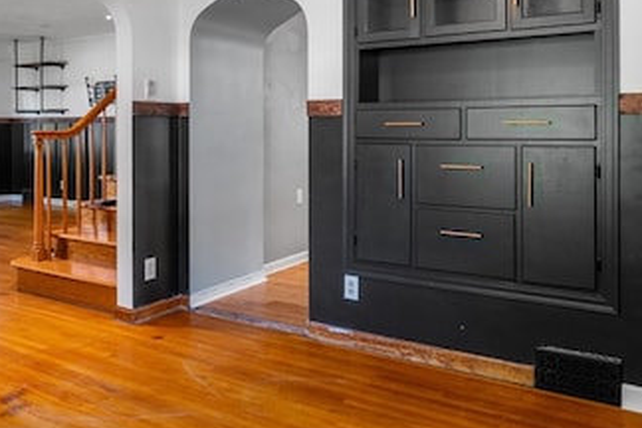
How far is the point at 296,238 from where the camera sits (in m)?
5.60

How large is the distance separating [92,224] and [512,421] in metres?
3.71

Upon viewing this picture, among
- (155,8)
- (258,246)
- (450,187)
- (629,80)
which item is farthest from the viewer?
(258,246)

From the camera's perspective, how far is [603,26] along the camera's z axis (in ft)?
8.71

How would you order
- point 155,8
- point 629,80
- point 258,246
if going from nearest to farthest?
point 629,80 < point 155,8 < point 258,246

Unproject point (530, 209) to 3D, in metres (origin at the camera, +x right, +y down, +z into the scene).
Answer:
(1.01, -0.04, 2.92)

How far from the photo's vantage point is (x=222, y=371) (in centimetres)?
317

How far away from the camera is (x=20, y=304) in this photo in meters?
4.26

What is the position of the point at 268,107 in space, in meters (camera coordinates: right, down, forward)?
(-0.45, -0.91, 4.99)

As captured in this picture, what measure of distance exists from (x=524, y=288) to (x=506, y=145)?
0.70m

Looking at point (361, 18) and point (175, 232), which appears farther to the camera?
point (175, 232)

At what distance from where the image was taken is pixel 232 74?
437 centimetres

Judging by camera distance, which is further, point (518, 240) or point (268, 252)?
point (268, 252)

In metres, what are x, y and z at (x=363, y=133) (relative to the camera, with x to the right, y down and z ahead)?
(0.24, -0.47, 3.36)

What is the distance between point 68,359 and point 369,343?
1637 millimetres

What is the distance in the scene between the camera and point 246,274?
187 inches

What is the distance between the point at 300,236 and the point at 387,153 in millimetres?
2503

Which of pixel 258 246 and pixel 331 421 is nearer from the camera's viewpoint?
pixel 331 421

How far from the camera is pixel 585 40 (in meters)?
2.86

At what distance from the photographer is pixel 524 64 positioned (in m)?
3.06

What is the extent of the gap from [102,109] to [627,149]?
3377mm

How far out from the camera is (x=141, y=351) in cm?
342

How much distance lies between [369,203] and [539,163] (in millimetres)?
949
